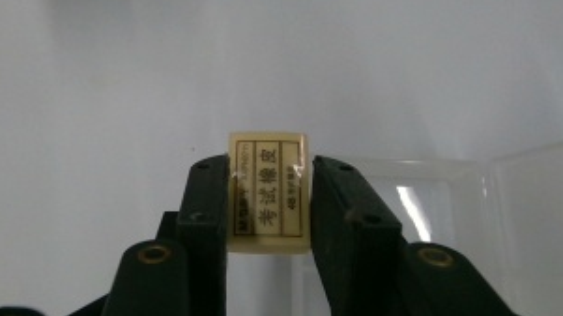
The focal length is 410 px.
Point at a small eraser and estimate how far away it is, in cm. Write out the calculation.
Location: (270, 172)
Edges: (269, 133), (269, 253)
Span in the image = 253 - 133 = 120 px
True span ≈ 2.8 cm
Distance = focal length × true span / span in the image = 410 × 2.8 / 120 = 9.6 cm
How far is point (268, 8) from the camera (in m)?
0.203
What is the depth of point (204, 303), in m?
0.070
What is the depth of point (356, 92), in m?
0.189
